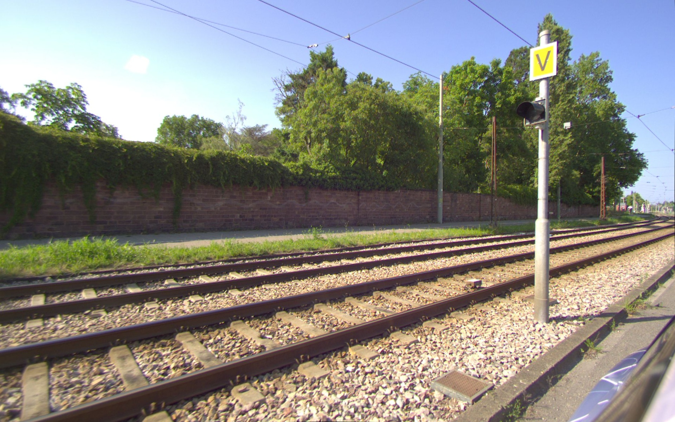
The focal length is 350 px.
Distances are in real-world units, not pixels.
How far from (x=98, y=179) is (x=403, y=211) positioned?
55.6ft

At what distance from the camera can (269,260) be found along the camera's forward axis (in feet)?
27.1

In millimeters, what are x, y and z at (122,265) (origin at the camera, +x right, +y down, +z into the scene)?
(-4565, 1221, 7585)

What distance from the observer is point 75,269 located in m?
6.94

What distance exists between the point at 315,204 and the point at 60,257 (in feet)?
39.5

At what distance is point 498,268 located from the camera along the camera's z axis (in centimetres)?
868

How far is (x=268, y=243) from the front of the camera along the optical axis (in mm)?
10636

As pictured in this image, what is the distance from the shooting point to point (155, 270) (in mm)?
7630

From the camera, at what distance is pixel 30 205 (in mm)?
10676

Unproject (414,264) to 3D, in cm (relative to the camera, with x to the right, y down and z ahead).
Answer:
(206, 141, 880)

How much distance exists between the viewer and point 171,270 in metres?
7.74

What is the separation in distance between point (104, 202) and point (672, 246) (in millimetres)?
21471

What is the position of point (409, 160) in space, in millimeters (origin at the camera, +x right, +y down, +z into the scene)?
(4805, -2812, 21924)

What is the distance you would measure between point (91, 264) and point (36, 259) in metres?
0.91

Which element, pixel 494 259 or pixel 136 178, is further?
pixel 136 178

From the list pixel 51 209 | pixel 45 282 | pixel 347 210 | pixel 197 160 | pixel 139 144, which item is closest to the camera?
pixel 45 282

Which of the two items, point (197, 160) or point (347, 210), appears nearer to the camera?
point (197, 160)

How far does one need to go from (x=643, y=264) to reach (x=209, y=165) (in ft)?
47.8

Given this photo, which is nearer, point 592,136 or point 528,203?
point 528,203

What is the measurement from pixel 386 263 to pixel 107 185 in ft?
32.7

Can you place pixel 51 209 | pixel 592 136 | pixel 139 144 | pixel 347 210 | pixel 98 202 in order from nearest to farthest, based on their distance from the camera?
pixel 51 209
pixel 98 202
pixel 139 144
pixel 347 210
pixel 592 136

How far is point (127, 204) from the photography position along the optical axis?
41.3 feet

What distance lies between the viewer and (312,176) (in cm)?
1744
